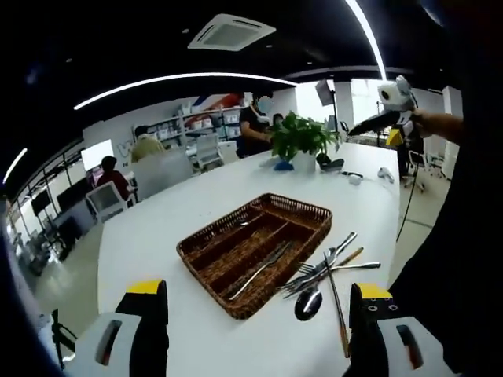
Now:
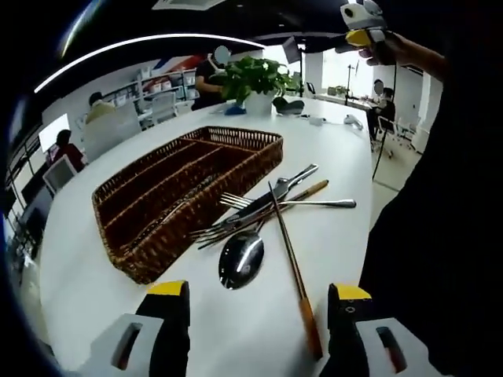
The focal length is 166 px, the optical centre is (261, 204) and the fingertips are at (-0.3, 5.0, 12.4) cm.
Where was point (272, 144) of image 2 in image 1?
[325, 221]
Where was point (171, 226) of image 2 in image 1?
[268, 286]
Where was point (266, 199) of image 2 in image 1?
[322, 265]
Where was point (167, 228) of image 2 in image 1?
[265, 288]
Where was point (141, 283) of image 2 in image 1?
[238, 318]
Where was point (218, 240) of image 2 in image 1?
[292, 293]
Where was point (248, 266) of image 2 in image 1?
[311, 308]
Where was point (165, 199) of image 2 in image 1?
[251, 262]
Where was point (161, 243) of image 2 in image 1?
[260, 296]
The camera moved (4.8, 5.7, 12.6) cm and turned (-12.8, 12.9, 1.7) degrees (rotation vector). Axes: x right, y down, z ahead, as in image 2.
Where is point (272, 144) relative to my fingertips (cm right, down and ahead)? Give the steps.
Match in image 1: (325, 221)
Lens distortion: too large to triangulate
Estimated depth ≈ 28.2 cm
Right of the camera ≈ 2.0 cm
Down from the camera ≈ -10.7 cm
From the fingertips = (right, down, depth) - fingertips = (2.0, -10.7, 28.2) - (-0.3, 5.0, 12.4) = (2.3, -15.7, 15.8) cm
If I closed now, would that point be between the fingertips? no
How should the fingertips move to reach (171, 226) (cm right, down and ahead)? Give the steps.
Match in image 1: (268, 286)
Lens distortion: too large to triangulate
Estimated depth ≈ 15.5 cm
Right of the camera ≈ -9.4 cm
Down from the camera ≈ 2.3 cm
From the fingertips = (right, down, depth) - fingertips = (-9.4, 2.3, 15.5) - (-0.3, 5.0, 12.4) = (-9.1, -2.7, 3.1) cm
If I closed now, would that point be between the fingertips? no
